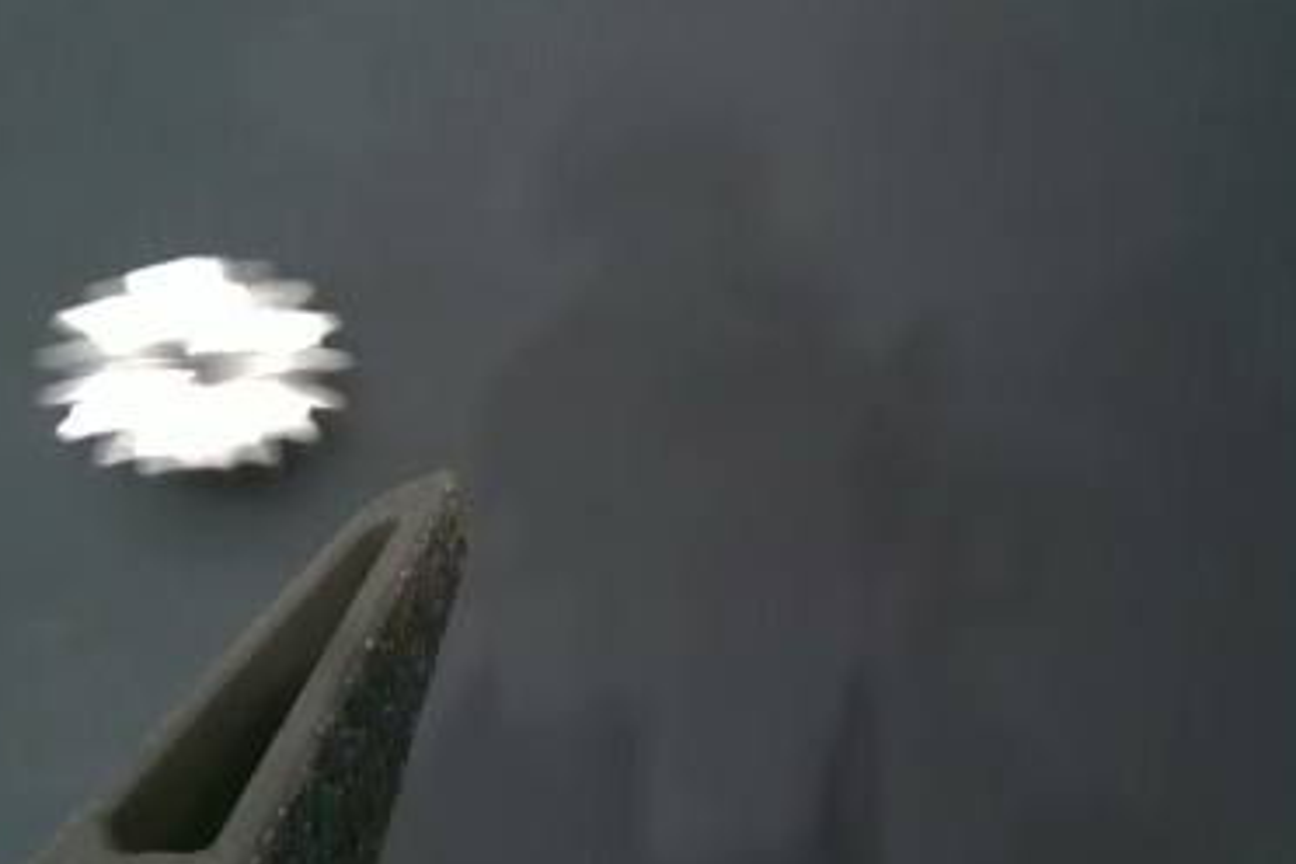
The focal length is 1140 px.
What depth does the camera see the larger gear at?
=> It's roughly 0.276m from the lens.
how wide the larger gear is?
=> 0.068m wide.
